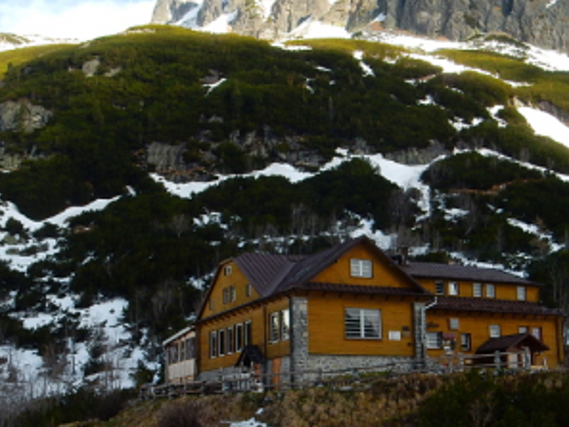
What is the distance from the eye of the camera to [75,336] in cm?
6866

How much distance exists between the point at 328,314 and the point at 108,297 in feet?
156

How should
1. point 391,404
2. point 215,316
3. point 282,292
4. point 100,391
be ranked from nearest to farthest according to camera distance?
point 391,404, point 282,292, point 215,316, point 100,391

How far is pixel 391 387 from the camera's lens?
27636 millimetres

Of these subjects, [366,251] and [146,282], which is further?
[146,282]

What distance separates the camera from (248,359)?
3477cm

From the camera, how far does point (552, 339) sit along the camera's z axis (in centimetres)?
4290

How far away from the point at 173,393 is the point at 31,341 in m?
37.3

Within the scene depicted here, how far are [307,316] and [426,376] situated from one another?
20.8 ft

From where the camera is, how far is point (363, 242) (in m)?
33.4

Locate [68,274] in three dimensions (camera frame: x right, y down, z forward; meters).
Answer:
(-22.82, 6.61, 80.13)

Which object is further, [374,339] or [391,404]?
[374,339]

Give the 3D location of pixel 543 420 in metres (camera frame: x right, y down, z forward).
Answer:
(8.54, 6.85, 24.32)

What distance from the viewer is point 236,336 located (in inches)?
1472

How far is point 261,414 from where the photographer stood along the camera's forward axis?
94.8 feet

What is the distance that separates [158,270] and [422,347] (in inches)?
1809

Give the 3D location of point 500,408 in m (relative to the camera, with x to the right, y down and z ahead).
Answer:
(7.46, 6.75, 25.42)

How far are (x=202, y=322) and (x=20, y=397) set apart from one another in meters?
23.7

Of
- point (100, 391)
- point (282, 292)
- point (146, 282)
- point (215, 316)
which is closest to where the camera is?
point (282, 292)

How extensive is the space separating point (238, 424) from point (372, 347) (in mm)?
7241

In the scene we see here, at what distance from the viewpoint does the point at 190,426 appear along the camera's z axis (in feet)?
99.6

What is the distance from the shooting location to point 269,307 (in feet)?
112

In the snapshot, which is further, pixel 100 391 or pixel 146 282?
pixel 146 282
